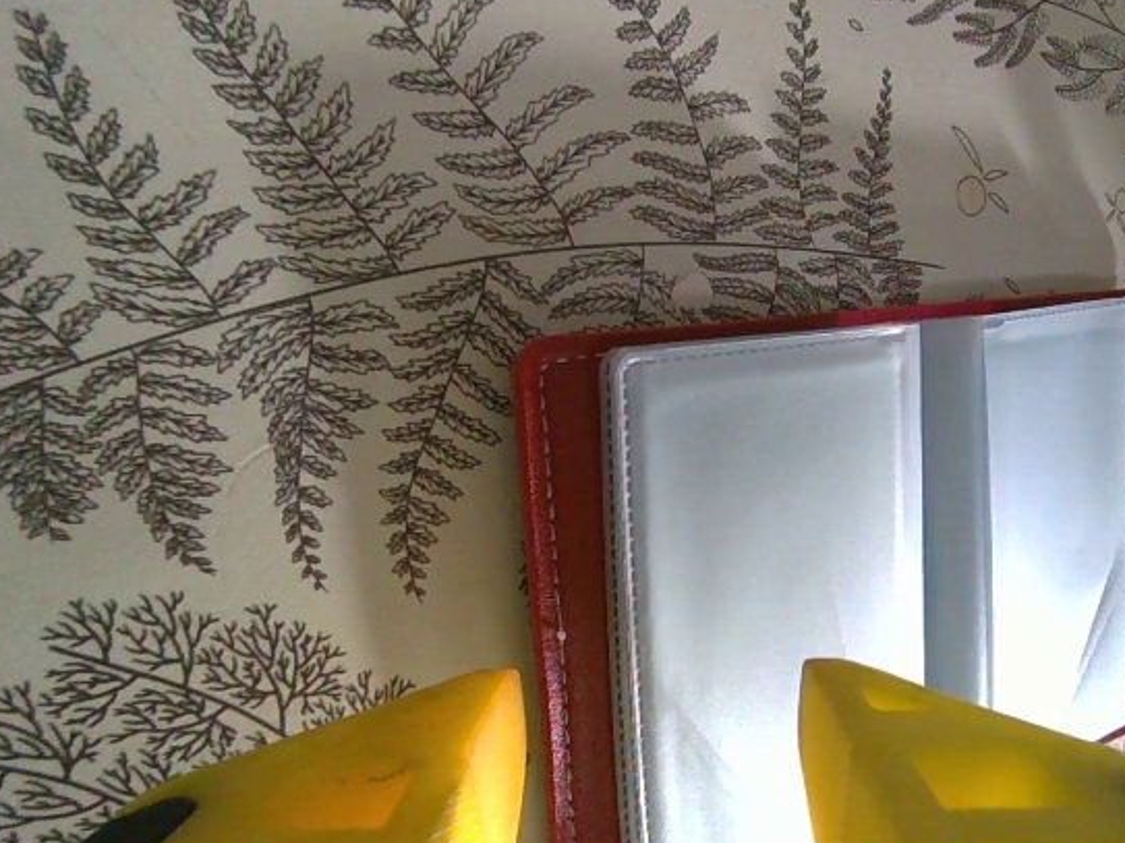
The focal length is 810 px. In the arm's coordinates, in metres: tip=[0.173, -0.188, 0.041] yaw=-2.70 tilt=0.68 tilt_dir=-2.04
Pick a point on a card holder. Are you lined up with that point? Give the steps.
Card holder: at (767, 512)
Where the gripper would land if lowered straight down: (585, 654)
Error right in the image ≈ 0.029 m
Error up in the image ≈ 0.017 m
Image right, in the arm's axes = (cos(yaw), sin(yaw)) = (cos(-2.70), sin(-2.70)) = (-0.904, -0.427)
Image up, in the arm's axes = (-sin(yaw), cos(yaw)) = (0.427, -0.904)
Move = error right · image right + error up · image up = 0.029 · (-0.904, -0.427) + 0.017 · (0.427, -0.904) = (-0.019, -0.028) m
New position = tip + move = (0.173, -0.188) + (-0.019, -0.028) = (0.154, -0.216) m
Distance to move = √((-0.019)² + (-0.028)²) = 0.034 m
Lined up (within 0.02 m)? 0.034 ≥ 0.02, so no
